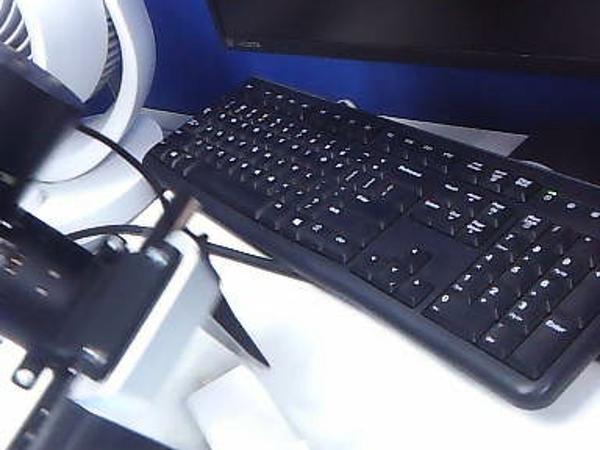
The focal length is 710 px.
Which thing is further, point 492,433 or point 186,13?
point 186,13

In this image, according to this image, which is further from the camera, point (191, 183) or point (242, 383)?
point (191, 183)

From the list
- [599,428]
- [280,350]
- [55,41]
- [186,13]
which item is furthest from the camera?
[186,13]

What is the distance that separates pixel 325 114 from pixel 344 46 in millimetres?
162

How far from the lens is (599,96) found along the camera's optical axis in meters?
0.541

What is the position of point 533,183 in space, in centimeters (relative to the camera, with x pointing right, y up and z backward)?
(15.3, 2.7, -47.7)

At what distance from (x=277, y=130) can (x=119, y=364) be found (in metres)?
0.388

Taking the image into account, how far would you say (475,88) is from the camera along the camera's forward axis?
60.0cm

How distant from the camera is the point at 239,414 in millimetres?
429

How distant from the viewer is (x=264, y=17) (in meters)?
0.486

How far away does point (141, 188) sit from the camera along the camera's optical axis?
685 millimetres

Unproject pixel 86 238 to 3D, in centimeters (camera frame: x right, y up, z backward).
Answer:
(-20.3, -1.3, -66.6)

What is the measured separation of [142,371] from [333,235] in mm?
246

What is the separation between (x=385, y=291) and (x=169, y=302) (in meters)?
0.202

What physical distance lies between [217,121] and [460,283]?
328 mm

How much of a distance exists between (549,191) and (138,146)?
0.412m

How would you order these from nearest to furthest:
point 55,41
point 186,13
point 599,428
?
point 599,428
point 55,41
point 186,13

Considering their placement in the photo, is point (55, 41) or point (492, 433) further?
point (55, 41)

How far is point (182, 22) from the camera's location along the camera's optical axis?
74.3 cm

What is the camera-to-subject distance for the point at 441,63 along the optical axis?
1.417 ft

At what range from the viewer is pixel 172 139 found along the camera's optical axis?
0.673 m

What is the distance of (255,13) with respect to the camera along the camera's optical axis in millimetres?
486

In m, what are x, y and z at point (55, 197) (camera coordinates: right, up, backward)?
(-0.241, 0.027, -0.689)
